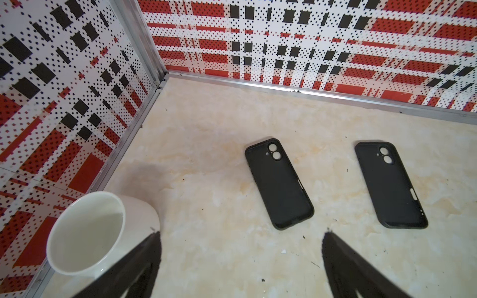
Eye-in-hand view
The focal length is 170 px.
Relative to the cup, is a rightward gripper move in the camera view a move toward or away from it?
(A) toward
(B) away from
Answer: (B)
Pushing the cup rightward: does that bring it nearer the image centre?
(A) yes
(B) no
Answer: (A)
